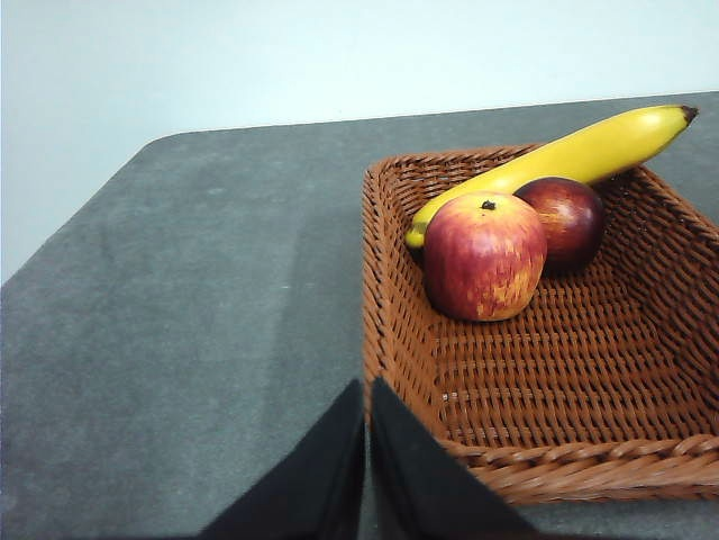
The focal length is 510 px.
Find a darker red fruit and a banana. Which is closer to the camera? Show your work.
Darker red fruit: at (562, 219), depth ≈ 31.1 cm
Banana: at (562, 158), depth ≈ 35.3 cm
Depths: 31.1 < 35.3
Closer to the camera: darker red fruit
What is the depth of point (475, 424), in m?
0.247
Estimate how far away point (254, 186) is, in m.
0.529
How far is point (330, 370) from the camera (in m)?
0.294
